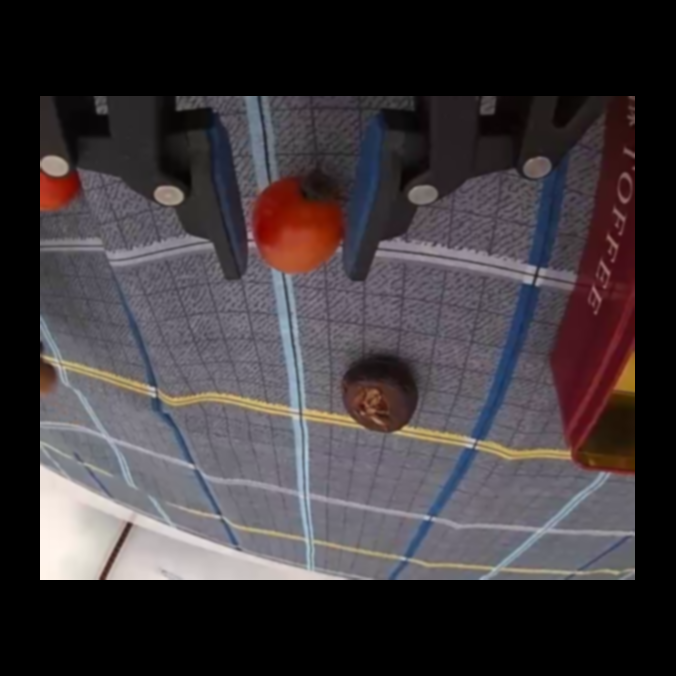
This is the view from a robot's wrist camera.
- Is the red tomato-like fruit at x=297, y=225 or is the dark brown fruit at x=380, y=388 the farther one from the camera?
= dark brown fruit
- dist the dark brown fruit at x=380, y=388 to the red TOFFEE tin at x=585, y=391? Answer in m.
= 0.089
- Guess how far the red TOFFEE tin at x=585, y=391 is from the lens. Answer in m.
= 0.116
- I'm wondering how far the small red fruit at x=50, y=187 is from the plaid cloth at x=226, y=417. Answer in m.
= 0.179
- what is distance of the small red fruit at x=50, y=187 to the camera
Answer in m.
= 0.126
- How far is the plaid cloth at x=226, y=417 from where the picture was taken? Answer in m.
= 0.247
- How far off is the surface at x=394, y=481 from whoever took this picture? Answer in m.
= 0.255
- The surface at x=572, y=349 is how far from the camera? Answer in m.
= 0.134
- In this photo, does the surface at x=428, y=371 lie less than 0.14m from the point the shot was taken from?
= no
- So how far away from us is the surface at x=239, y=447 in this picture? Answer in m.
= 0.268
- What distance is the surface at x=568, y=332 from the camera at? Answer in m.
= 0.139
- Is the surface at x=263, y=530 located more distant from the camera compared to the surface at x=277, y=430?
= yes
